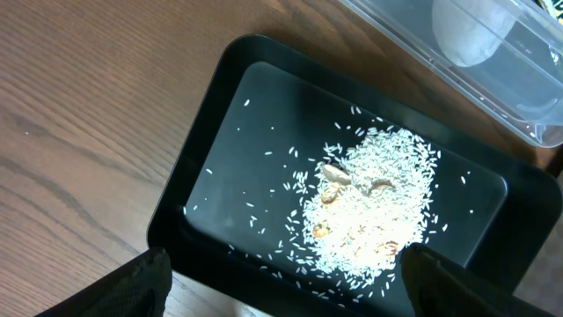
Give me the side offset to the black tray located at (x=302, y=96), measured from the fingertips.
0.016 m to the right

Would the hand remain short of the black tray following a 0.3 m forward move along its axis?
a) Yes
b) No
b

